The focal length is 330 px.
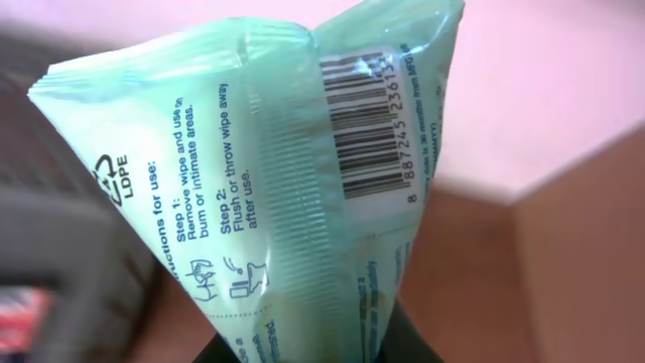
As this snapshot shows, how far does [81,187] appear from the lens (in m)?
0.43

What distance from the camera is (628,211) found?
17.84 inches

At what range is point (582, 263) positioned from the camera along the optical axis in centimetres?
49.3

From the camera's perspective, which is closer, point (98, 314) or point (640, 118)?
point (98, 314)

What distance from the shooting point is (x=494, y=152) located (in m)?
0.54

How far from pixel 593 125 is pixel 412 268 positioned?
0.34 m

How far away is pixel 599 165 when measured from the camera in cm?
50.4

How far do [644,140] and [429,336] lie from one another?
0.41m

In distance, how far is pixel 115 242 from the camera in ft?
1.36

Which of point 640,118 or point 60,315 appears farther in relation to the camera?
point 640,118

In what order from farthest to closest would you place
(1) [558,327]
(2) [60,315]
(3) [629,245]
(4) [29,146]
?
(1) [558,327] → (3) [629,245] → (4) [29,146] → (2) [60,315]

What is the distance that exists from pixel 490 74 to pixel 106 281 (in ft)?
1.77

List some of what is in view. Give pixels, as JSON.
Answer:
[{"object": "pale green wipes packet", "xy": [272, 192]}]

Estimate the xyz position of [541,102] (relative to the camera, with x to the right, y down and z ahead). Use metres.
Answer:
(0.304, -0.106, 0.443)

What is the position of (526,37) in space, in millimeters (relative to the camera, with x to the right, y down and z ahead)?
(235, -162, 368)

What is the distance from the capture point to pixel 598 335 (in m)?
0.45

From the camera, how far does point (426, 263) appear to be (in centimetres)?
53.9

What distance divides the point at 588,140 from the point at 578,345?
0.30 meters
